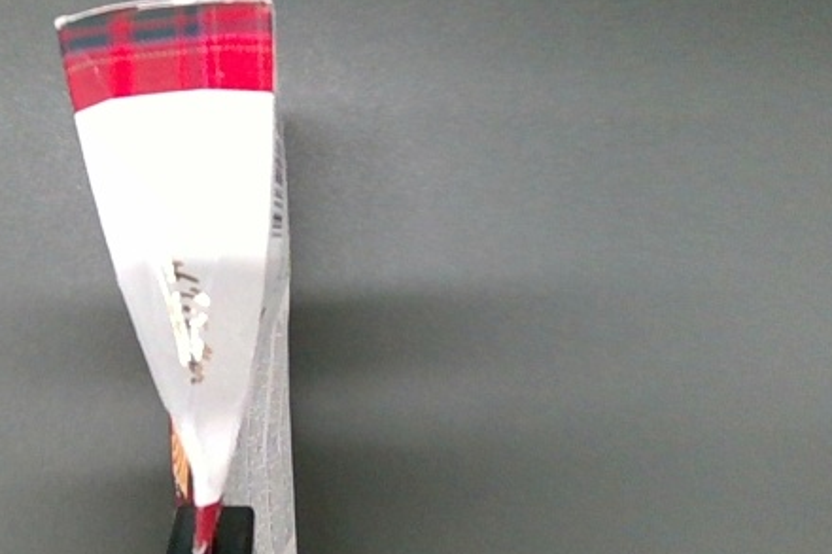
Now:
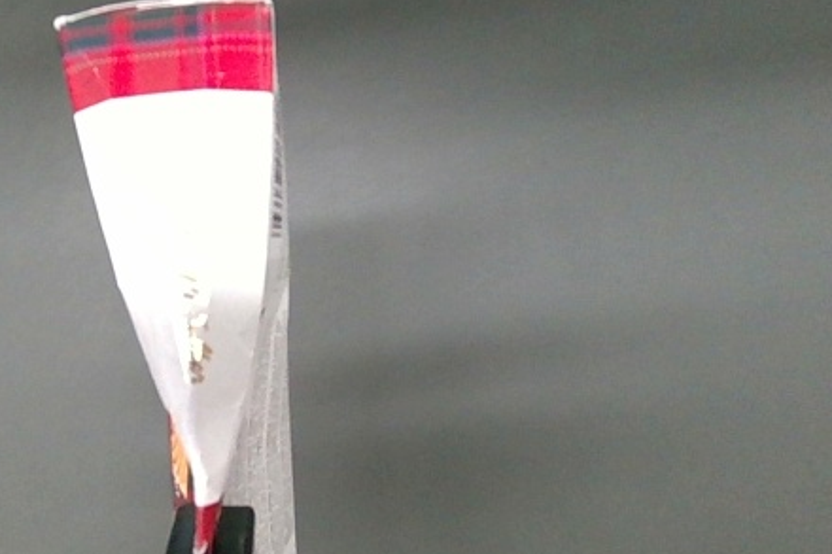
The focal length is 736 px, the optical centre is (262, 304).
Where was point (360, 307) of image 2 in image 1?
[635, 377]
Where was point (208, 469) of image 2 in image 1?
moved
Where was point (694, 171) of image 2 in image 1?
out of view
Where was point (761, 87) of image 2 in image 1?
out of view
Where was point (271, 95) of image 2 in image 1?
moved
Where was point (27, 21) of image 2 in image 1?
out of view
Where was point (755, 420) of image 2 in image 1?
out of view
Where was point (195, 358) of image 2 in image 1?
moved
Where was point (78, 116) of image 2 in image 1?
moved
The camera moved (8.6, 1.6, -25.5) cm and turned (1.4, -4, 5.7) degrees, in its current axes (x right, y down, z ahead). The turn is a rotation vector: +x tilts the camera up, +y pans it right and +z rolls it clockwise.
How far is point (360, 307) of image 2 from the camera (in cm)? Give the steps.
Match in image 1: (635, 377)
Lens distortion: small
With the camera's turn undone = (635, 377) rotated by (-1.4, 4, -5.7) degrees = (710, 357)
Disparity in x = 710 − 360 = 350 px
Pixels from centre = 710 − 262 = 448 px
Depth = (focal length × move right − pixels from centre × move ahead) ÷ disparity = (736 × 8.6 − 448 × (-25.5)) ÷ 350 = (6329.6 − (-11424)) ÷ 350 = 17753.6 ÷ 350 = 50.7 cm
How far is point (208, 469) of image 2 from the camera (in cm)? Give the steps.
Match in image 1: it moved, so can't triangulate
Depth ≈ 13.5 cm
